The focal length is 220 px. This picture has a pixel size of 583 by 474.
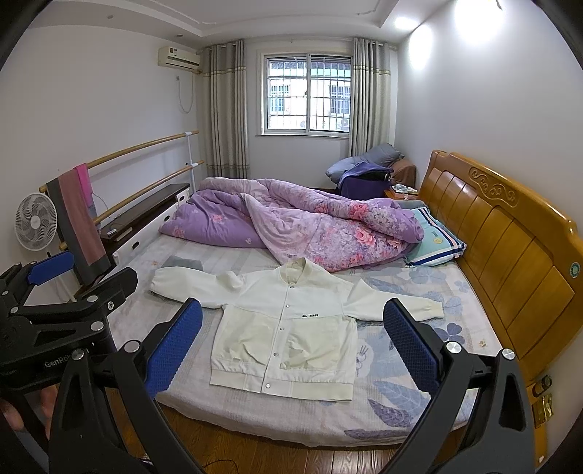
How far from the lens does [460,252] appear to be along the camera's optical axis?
102.4cm

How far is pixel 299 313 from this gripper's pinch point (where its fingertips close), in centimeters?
78.1

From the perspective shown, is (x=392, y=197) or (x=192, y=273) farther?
(x=392, y=197)

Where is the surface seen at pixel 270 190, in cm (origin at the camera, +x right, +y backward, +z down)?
(-16.2, -176.4, -36.9)

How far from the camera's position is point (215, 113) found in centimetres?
307.4

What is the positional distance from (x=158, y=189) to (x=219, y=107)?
1632 mm

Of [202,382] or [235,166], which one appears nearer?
[202,382]

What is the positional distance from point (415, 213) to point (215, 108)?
127.54 inches

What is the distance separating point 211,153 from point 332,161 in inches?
78.09

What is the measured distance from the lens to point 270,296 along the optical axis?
3.113 ft

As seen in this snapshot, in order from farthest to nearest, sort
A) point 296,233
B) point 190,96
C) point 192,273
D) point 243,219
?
point 190,96 > point 243,219 > point 296,233 > point 192,273

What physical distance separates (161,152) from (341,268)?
2786mm

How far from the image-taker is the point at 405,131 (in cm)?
247.2

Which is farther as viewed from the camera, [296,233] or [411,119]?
[411,119]

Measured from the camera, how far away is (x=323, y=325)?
0.80 m

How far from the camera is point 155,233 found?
1360 mm

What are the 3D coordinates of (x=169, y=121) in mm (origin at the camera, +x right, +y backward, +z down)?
(-1708, -2525, -1626)

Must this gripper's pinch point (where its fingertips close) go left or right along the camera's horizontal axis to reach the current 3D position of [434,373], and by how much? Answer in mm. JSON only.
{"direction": "right", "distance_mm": 60}

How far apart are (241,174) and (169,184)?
1194 mm

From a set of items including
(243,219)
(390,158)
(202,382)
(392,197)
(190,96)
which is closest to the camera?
(202,382)

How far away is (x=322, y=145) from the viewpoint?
10.535ft

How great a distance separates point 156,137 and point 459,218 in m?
3.27

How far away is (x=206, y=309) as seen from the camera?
2.844 feet

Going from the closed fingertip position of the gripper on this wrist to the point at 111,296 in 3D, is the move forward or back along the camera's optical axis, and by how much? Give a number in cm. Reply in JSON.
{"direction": "back", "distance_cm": 3.5}

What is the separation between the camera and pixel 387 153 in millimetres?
2474

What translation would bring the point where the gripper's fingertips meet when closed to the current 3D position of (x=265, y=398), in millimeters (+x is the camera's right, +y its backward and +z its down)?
(-80, -417, 448)

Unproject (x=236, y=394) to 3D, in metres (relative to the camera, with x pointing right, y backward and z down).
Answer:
(-0.169, -0.553, 0.483)
